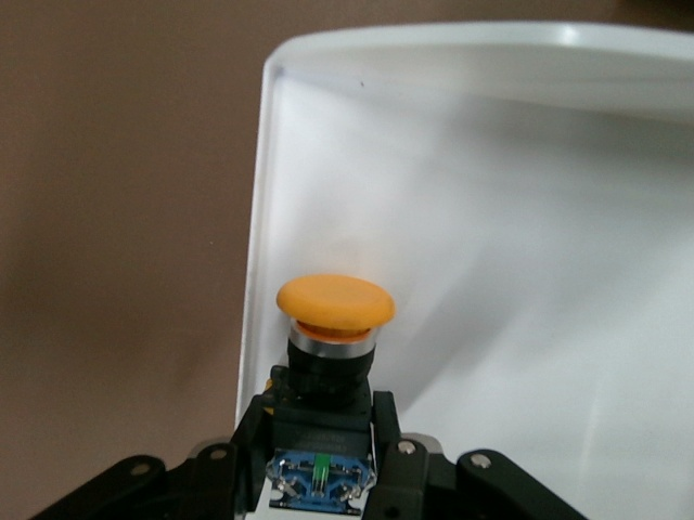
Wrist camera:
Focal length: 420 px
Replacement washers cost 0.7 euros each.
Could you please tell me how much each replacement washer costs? 0.7 euros
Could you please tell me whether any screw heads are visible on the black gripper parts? Yes, there are.
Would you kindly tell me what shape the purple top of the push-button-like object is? The top is actually orange-yellow rather than purple, and it is round.
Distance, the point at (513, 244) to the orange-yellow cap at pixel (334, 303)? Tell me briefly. Just about 7.9 cm.
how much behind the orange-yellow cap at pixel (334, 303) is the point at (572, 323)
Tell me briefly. Something like 3.8 cm.
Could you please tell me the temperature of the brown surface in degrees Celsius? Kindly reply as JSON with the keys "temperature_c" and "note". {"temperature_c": null, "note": "Sorry, the temperature can't be told from a photo."}
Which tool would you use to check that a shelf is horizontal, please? A spirit level.
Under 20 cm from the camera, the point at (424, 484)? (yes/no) Yes
